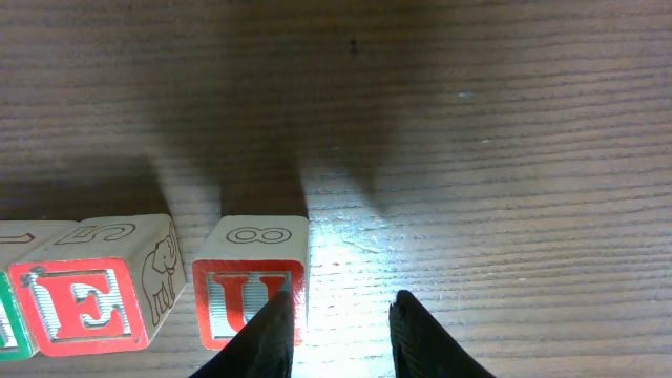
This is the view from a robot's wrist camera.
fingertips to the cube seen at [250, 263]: 2.7 centimeters
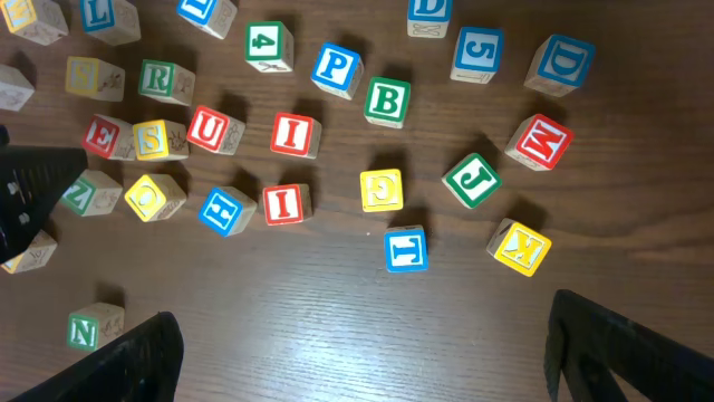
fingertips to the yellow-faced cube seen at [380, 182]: 18.3 centimeters
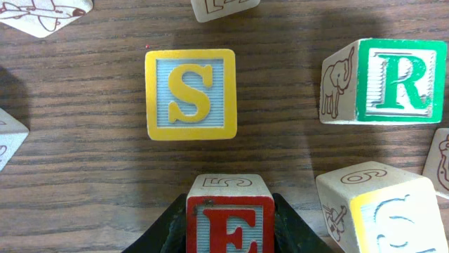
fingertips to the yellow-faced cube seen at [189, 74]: 5.6 centimeters
